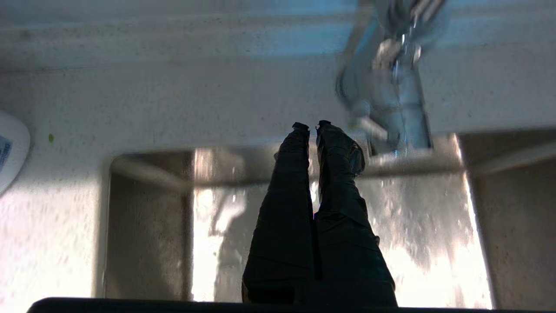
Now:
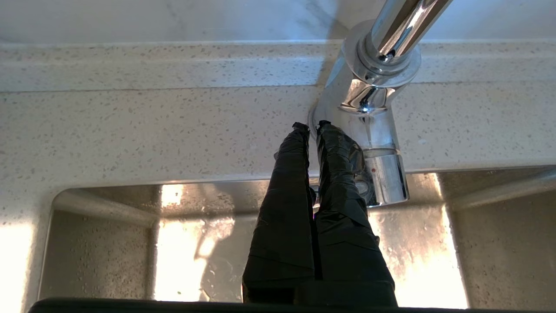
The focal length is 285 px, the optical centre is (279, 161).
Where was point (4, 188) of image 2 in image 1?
[71, 153]
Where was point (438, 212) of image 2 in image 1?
[459, 179]
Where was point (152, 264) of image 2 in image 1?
[188, 227]
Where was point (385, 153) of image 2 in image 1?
[413, 110]
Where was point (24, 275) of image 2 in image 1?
[95, 226]
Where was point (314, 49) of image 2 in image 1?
[343, 17]
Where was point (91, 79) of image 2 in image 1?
[138, 53]
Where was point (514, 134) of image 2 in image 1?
[539, 94]
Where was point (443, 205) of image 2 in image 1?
[464, 172]
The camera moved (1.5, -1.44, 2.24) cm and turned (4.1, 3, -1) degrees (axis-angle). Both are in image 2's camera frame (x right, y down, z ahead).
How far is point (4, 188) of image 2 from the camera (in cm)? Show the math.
In image 1: (71, 153)
Lens distortion: small
With the camera's turn undone = (71, 153) rotated by (-4.1, -3, 1) degrees = (47, 170)
Shift in x = 47 − 4 = 43 px
Pixels from centre = 47 − 279 = -232 px
Depth = (focal length × move right − pixels from centre × move ahead) / shift = (285 × 1.5 − (-232) × 2.24) / 43 = (427.5 − (-519.68)) / 43 = 947.18 / 43 = 22.0 cm
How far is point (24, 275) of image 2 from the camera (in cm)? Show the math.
In image 1: (95, 226)
Lens distortion: small
With the camera's turn undone = (95, 226) rotated by (-4.1, -3, 1) degrees = (68, 247)
Shift in x = 68 − 24 = 44 px
Pixels from centre = 68 − 279 = -211 px
Depth = (focal length × move right − pixels from centre × move ahead) / shift = (285 × 1.5 − (-211) × 2.24) / 44 = (427.5 − (-472.64)) / 44 = 900.14 / 44 = 20.5 cm
